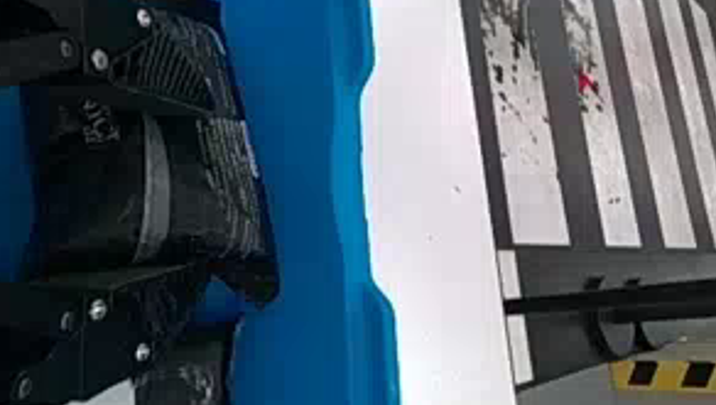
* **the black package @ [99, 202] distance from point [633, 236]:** 2.77 meters.
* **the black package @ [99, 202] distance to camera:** 0.16 meters.
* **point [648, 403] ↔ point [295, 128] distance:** 2.25 meters.
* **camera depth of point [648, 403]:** 1.99 meters.
